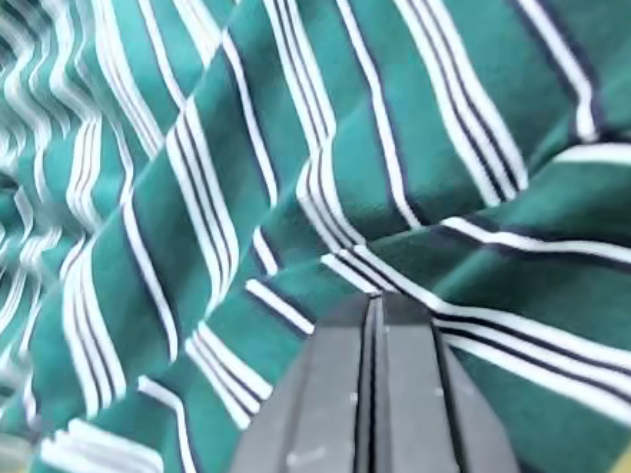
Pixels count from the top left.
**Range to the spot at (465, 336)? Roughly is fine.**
9 cm

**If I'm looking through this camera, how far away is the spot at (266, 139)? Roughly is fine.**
14 cm

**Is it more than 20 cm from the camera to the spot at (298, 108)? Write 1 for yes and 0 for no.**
0

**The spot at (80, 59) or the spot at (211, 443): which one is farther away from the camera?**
the spot at (80, 59)

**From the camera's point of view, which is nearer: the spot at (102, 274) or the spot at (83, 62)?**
the spot at (102, 274)

